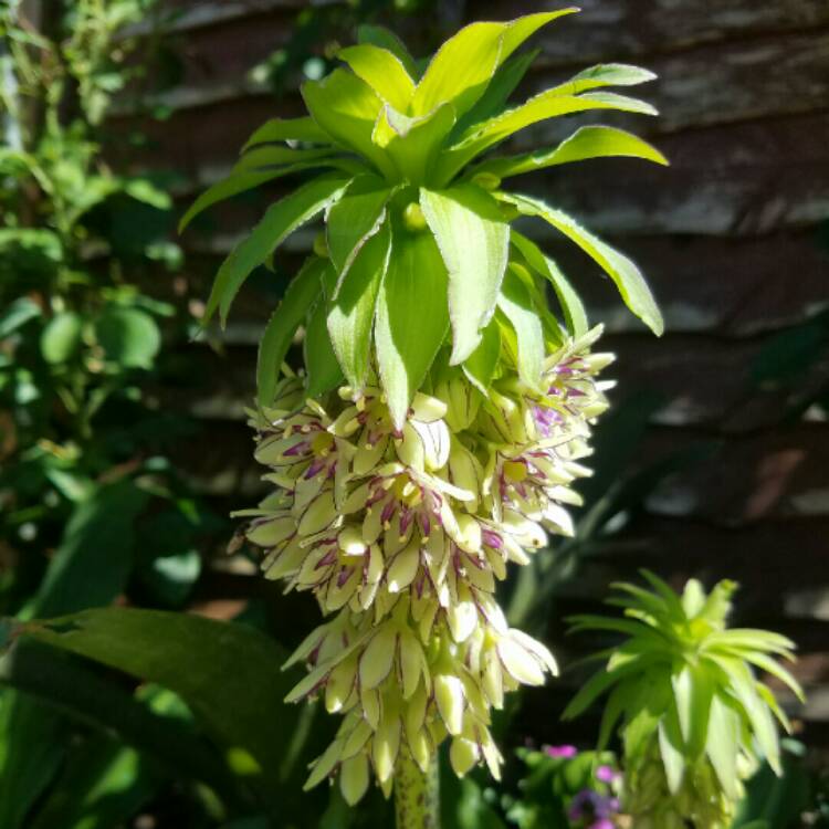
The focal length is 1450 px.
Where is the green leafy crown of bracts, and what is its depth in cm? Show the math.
Pixel: (423, 213)
Endpoints: (258, 373), (619, 64)
Size in pixels = sqrt((619 - 258)**2 + (373 - 64)**2) = 475 px
Physical size ~ 10.4 cm
Distance from the camera = focal length * physical size / size in pixels = 1450 * 10.4 / 475 = 31.7 cm
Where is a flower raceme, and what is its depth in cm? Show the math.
Pixel: (425, 378)
Endpoints: (386, 787), (447, 41)
Size in pixels = sqrt((447 - 386)**2 + (787 - 41)**2) = 748 px
Physical size ~ 16.8 cm
Distance from the camera = focal length * physical size / size in pixels = 1450 * 16.8 / 748 = 32.6 cm
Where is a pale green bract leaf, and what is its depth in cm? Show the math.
Pixel: (531, 117)
Endpoints: (440, 161), (643, 102)
Size in pixels = sqrt((643 - 440)**2 + (161 - 102)**2) = 211 px
Physical size ~ 4.6 cm
Distance from the camera = focal length * physical size / size in pixels = 1450 * 4.6 / 211 = 31.6 cm
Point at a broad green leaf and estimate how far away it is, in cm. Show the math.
Pixel: (188, 677)
Endpoints: (31, 623), (287, 732)
Size in pixels = sqrt((287 - 31)**2 + (732 - 623)**2) = 278 px
Physical size ~ 8.0 cm
Distance from the camera = focal length * physical size / size in pixels = 1450 * 8.0 / 278 = 41.7 cm
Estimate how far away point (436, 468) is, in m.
0.32
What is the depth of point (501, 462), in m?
0.33
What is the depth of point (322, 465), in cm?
32.4
